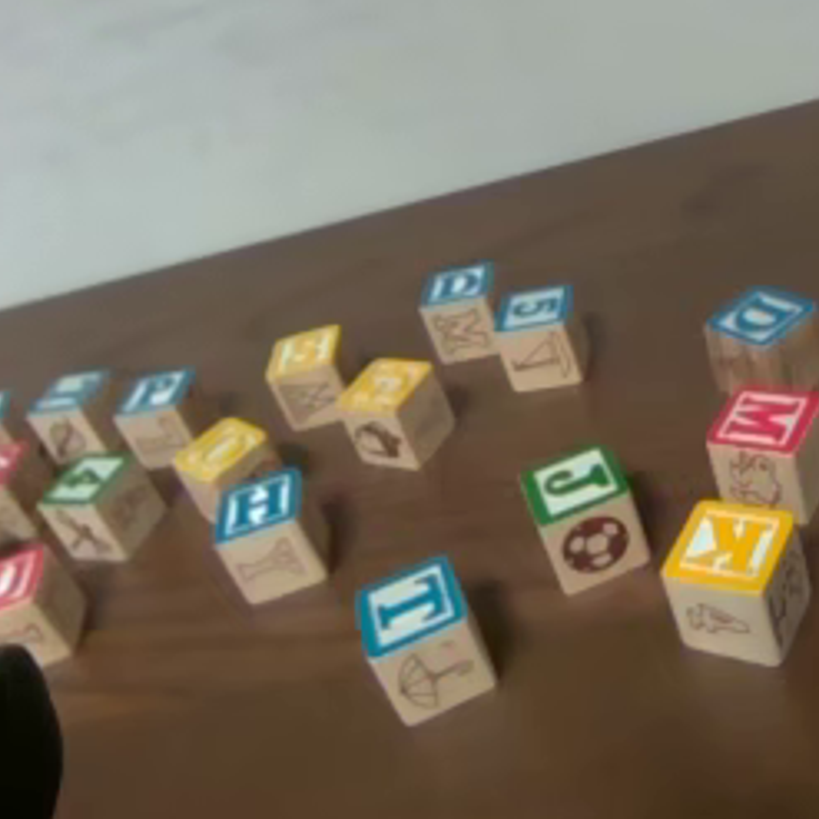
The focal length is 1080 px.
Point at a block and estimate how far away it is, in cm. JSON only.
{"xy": [429, 661], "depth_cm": 30.4}
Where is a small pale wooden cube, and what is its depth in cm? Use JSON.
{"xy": [399, 419], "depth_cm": 40.5}
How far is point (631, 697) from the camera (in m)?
0.301
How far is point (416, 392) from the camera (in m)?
0.411
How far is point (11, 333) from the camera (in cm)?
64.9
